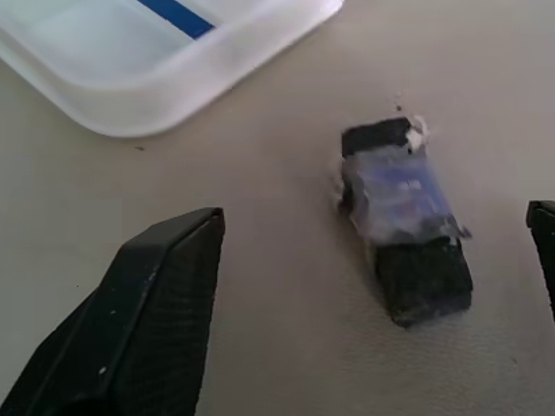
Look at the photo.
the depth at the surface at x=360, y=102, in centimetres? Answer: 13.5 cm.
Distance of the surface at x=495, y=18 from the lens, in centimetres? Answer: 14.7 cm from the camera.
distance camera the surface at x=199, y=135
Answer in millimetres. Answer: The depth is 134 mm.
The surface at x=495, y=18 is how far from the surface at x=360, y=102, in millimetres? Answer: Around 51 mm.
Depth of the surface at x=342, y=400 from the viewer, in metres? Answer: Depth: 0.094 m.
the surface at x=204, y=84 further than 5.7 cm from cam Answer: yes
